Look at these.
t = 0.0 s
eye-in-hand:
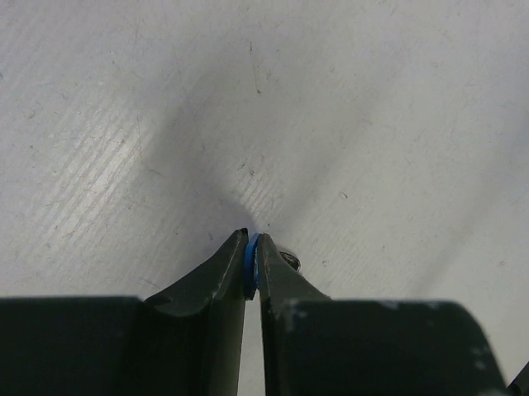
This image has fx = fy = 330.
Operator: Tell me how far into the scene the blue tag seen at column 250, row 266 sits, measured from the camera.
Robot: 13.0 centimeters
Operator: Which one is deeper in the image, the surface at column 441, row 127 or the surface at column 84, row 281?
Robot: the surface at column 441, row 127
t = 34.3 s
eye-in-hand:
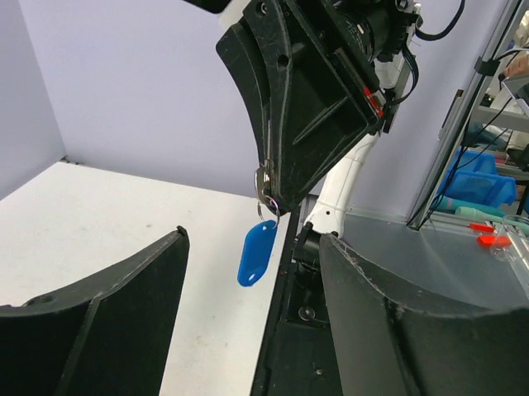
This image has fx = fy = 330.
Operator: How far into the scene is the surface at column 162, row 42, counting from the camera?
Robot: 73.9 centimeters
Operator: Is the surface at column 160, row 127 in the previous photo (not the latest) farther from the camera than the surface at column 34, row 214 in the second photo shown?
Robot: no
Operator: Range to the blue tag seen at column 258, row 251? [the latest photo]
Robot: 17.6 centimeters
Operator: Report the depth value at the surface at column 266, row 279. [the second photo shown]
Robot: 66.5 centimeters
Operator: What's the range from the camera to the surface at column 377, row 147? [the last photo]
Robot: 77.2 centimeters
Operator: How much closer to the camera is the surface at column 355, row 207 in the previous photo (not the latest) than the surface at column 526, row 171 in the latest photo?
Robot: 99.1 centimeters
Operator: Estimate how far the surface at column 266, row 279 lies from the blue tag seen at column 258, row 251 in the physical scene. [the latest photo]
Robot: 50.7 centimeters
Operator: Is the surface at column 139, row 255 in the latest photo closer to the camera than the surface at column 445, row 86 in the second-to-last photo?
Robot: yes
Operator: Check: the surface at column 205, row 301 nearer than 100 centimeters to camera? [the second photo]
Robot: yes
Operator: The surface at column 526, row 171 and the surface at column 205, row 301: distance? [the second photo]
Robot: 123.5 centimeters
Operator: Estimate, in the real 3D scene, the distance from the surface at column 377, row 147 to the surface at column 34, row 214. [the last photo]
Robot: 82.6 centimeters
